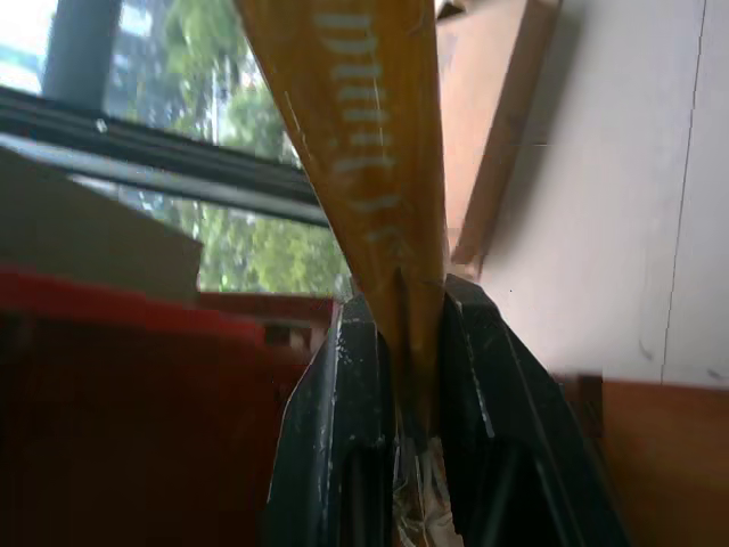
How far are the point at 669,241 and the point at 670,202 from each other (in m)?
0.03

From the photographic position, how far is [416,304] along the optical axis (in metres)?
0.07

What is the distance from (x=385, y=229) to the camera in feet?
0.20

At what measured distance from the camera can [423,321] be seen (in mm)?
68

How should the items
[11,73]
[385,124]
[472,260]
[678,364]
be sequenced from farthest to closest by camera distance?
[11,73], [472,260], [678,364], [385,124]

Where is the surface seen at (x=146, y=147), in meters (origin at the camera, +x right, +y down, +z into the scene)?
(-0.401, -0.235, 0.818)

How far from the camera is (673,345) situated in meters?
0.31

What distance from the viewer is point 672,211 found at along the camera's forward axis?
1.063ft

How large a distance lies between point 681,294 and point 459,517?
31.8 cm

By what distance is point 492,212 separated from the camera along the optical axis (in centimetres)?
47.7

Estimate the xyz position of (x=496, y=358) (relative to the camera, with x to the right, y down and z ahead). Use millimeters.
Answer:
(19, 12, 64)

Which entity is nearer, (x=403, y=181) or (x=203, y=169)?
(x=403, y=181)

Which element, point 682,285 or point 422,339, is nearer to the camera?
point 422,339

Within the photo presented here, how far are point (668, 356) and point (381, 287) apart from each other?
1.083ft

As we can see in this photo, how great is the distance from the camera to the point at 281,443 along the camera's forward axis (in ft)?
0.19

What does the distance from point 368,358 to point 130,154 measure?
0.90 m

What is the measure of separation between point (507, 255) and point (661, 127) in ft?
0.57

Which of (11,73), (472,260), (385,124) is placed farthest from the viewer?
(11,73)

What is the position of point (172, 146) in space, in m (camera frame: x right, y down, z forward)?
(-0.354, -0.238, 0.824)

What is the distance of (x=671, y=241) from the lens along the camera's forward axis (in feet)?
1.06

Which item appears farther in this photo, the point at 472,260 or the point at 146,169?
the point at 146,169

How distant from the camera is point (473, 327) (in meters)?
0.07
